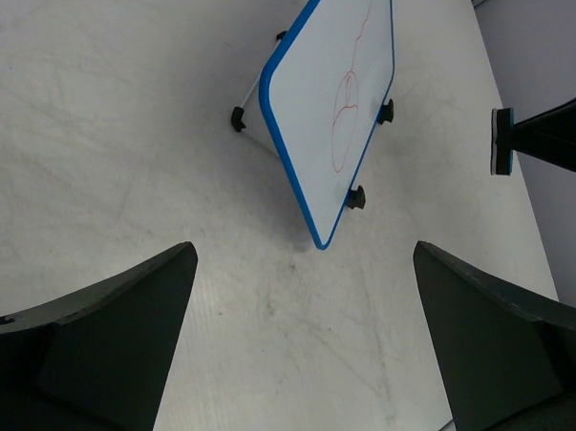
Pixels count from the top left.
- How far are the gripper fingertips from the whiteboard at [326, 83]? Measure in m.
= 0.206
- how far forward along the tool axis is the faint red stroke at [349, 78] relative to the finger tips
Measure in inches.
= 9.7
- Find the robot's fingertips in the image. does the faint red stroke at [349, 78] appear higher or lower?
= higher
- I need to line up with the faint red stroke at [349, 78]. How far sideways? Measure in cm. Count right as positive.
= 4.2
